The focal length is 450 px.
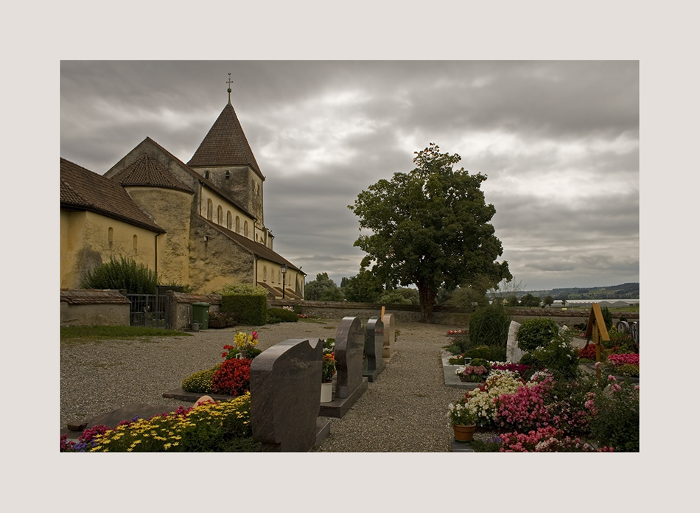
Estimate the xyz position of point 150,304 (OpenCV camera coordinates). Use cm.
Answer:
(-786, 190, 1792)

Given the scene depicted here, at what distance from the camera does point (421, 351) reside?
14695 mm

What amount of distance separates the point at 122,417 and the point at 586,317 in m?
24.0

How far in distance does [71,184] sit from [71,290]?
948 centimetres

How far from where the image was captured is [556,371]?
6.75 metres

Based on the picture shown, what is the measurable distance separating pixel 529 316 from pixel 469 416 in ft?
66.9

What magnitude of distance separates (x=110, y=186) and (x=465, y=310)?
21.7 m

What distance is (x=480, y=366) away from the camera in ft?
31.4

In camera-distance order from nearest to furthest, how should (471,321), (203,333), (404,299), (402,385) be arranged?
1. (402,385)
2. (471,321)
3. (203,333)
4. (404,299)

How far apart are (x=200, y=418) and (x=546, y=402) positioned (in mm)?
4214

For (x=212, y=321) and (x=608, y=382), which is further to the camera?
(x=212, y=321)

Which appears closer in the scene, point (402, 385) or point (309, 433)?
point (309, 433)

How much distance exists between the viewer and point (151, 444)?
421 cm

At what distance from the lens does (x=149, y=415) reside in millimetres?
5551

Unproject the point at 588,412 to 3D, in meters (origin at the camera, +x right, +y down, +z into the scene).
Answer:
(2.76, 1.80, 5.25)

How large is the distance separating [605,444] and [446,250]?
23.2 metres

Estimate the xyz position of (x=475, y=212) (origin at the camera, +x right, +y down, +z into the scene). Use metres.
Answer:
(7.71, -2.69, 27.86)

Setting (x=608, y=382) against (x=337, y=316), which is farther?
(x=337, y=316)

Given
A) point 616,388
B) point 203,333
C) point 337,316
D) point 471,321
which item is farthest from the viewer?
point 337,316

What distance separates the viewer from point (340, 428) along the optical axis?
603 cm

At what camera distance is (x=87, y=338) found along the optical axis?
11953 millimetres

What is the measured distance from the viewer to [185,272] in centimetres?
2922

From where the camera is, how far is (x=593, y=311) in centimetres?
870
